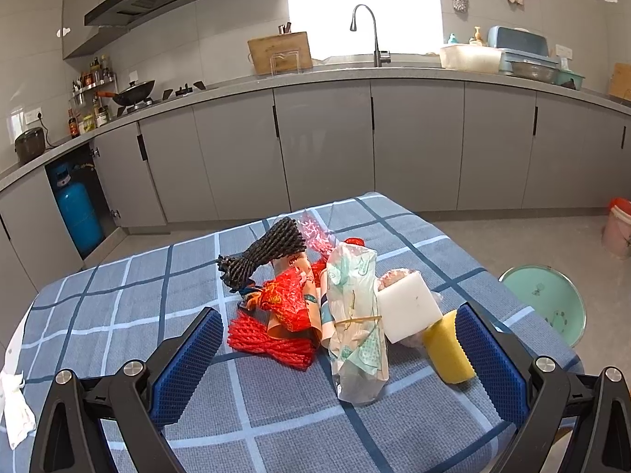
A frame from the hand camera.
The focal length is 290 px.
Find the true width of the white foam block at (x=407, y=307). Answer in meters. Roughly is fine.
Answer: 0.06 m
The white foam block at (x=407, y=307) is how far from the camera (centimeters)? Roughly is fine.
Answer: 26 cm
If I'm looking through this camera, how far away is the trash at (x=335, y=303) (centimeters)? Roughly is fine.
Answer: 27 cm
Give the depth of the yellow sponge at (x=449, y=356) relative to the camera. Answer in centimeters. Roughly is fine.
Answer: 24 cm
